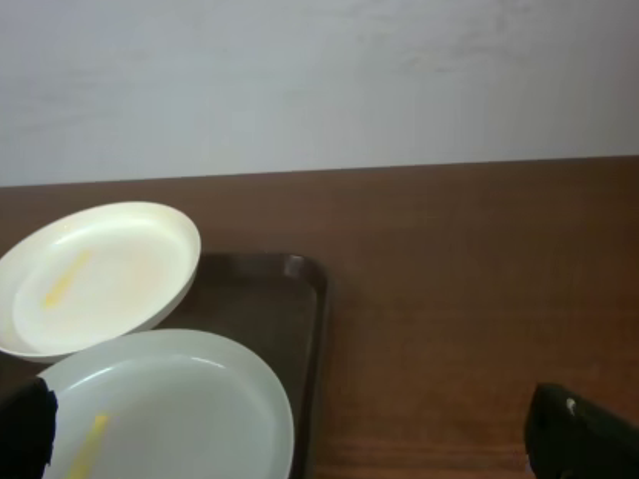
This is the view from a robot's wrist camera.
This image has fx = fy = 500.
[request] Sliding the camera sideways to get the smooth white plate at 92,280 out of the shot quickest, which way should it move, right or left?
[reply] right
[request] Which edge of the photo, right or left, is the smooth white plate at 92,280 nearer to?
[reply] left
